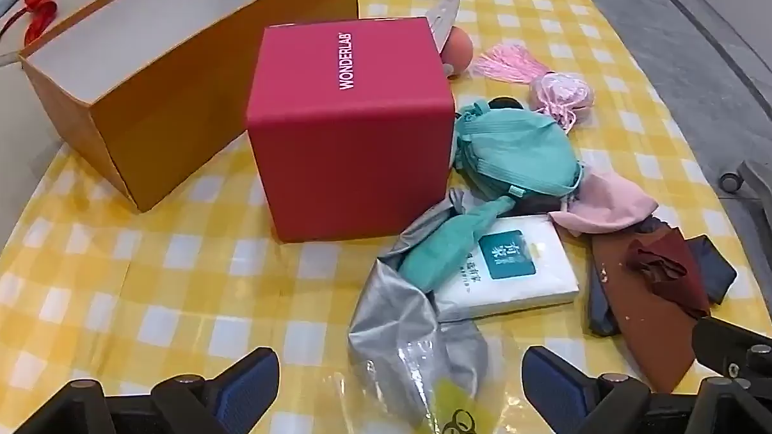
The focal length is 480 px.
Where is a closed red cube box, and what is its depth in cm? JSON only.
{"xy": [352, 128], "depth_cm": 26.6}
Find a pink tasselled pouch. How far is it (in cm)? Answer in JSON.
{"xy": [563, 95], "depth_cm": 41.2}
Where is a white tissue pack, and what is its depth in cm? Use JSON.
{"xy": [516, 275], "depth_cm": 31.0}
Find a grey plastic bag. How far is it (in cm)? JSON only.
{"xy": [411, 338], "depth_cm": 26.7}
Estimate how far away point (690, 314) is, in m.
0.295
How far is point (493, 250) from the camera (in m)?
0.323
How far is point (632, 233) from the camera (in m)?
0.332
